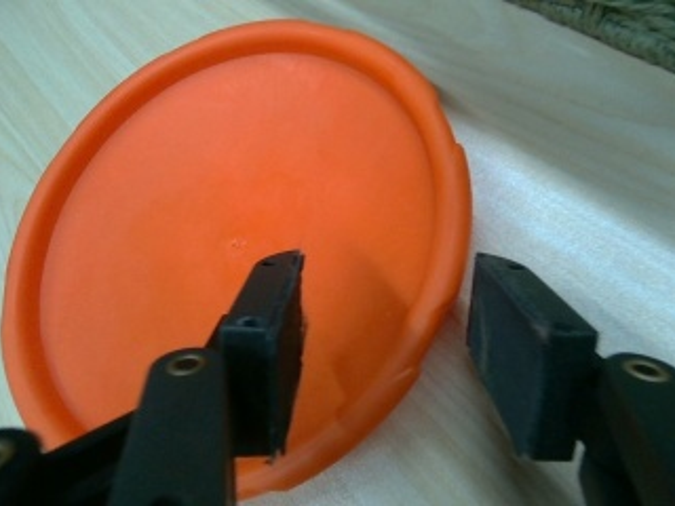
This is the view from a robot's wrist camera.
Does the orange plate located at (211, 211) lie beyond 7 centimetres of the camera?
yes

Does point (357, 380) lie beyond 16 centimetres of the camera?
no

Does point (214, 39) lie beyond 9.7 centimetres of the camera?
yes

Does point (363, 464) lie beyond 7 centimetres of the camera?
yes

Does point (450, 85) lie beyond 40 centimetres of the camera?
no

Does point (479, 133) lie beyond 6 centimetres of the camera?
yes

